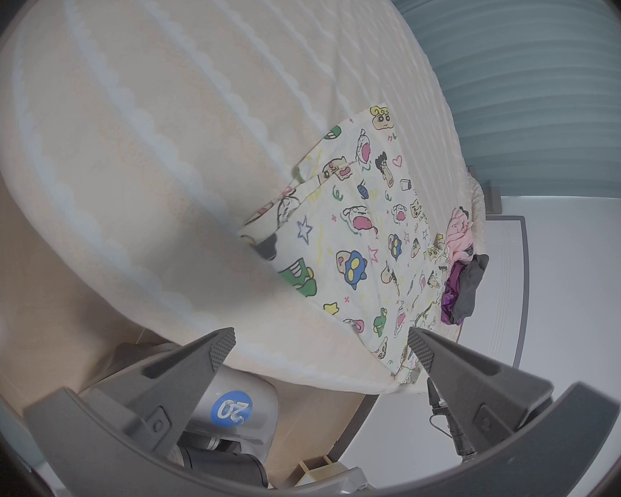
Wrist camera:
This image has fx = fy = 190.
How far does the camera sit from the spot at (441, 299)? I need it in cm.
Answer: about 58.6 centimetres
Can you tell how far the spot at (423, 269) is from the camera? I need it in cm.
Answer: about 41.5 centimetres
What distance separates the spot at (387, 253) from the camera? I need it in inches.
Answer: about 11.5 inches
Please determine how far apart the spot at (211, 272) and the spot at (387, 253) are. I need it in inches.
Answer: about 10.2 inches
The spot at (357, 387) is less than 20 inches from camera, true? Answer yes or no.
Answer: yes
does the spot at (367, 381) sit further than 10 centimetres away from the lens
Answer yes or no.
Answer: yes
